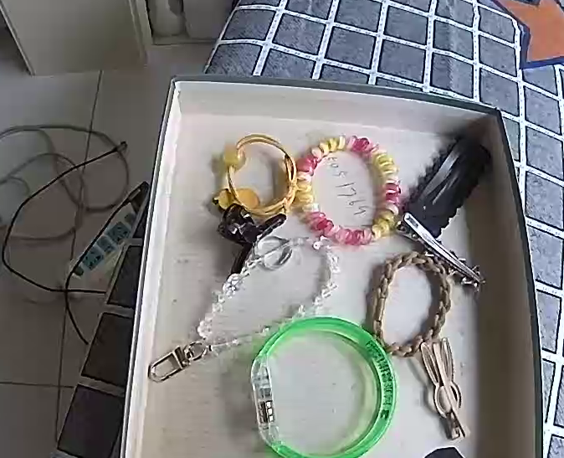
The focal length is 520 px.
Input: Need the farther of the point at column 529, row 292 and the point at column 101, row 192 from the camera. Reply in plain English.
Output: It's the point at column 101, row 192.
Input: What distance is there between the point at column 90, row 100 and the point at column 101, row 192? A rough figure will do. Reply in plain English.
Output: approx 0.23 m
Input: What is the depth value of the point at column 52, row 117? A rough figure will do. Reply in plain English.
Output: Maybe 1.00 m.
